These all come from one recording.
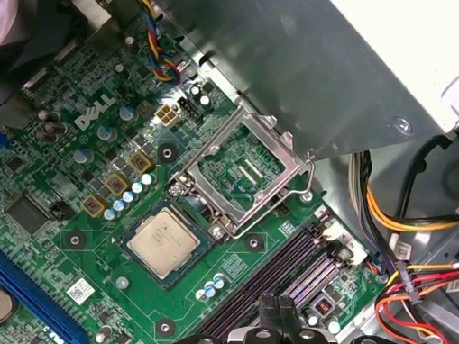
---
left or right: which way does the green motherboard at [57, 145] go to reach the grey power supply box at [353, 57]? right
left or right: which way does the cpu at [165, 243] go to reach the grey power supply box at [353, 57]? right
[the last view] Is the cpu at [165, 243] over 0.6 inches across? yes
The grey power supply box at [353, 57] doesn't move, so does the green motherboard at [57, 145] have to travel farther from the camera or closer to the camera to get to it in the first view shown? closer
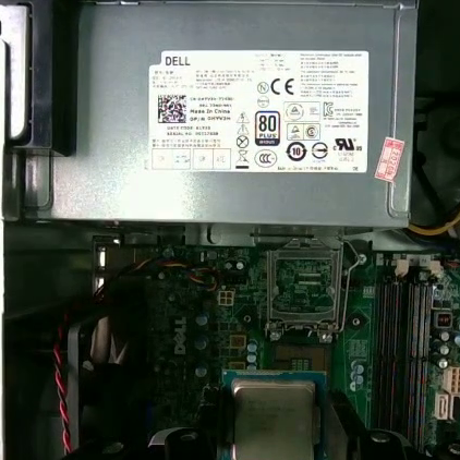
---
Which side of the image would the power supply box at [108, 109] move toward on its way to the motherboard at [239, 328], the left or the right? right
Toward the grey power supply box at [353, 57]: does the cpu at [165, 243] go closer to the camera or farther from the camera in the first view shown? closer
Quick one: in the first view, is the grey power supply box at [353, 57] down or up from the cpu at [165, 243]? up
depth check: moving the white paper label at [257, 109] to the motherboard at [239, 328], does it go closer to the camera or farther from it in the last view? farther
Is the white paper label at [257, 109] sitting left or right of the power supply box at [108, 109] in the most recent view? right
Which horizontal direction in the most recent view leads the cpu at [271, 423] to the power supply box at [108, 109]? left
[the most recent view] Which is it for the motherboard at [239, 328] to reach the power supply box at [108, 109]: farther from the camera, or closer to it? closer
